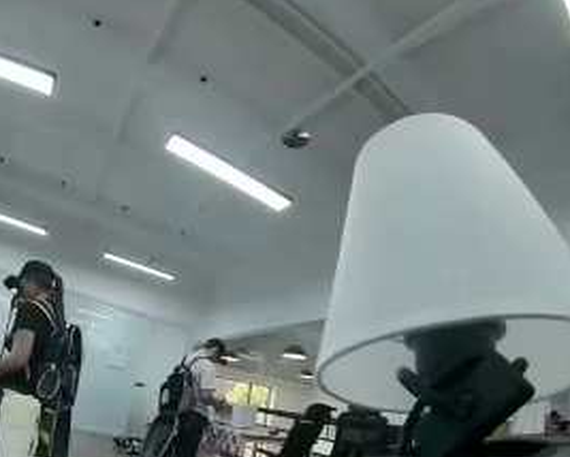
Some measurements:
| depth at the point at (267, 107) | 3.06 m. |
| excess range of the point at (22, 235) relative to the point at (272, 193) | 1.92 m. |
| camera-to-point at (214, 65) distance | 2.71 m. |
| dist the point at (137, 240) to the point at (267, 107) | 3.77 m. |
| shallower of the point at (137, 240) and the point at (299, 231) | The point at (299, 231). |
| the point at (186, 225) depth (from camera) | 5.13 m. |
